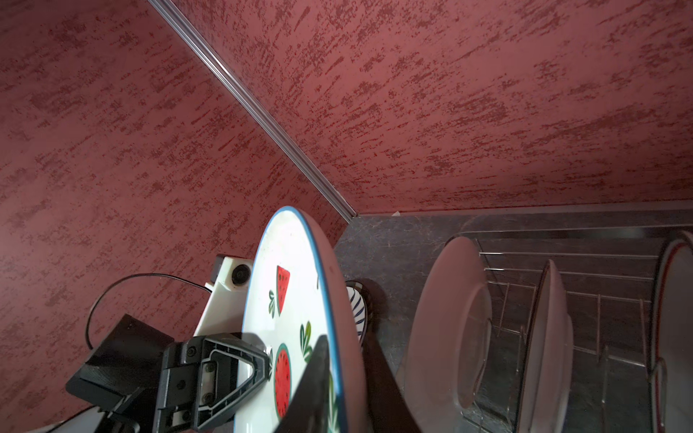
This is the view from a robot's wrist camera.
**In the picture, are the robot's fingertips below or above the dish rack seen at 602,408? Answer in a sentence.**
In the picture, the robot's fingertips are above the dish rack seen at 602,408.

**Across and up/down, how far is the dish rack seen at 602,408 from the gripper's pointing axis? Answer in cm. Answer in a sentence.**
It's 25.5 cm right and 18.0 cm down.

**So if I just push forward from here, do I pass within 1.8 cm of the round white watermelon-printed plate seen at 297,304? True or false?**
false

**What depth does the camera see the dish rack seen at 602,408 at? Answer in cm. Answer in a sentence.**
It's roughly 23.6 cm from the lens.

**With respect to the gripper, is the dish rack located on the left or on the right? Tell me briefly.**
Should be right.

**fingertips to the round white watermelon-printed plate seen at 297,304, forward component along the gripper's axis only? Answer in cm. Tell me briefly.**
About 5.0 cm, forward only.

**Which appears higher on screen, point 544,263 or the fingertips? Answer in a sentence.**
In the shot, point 544,263 appears higher than the fingertips.

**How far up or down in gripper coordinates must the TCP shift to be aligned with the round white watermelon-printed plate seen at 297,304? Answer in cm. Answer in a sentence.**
Move the gripper 3.0 cm down.

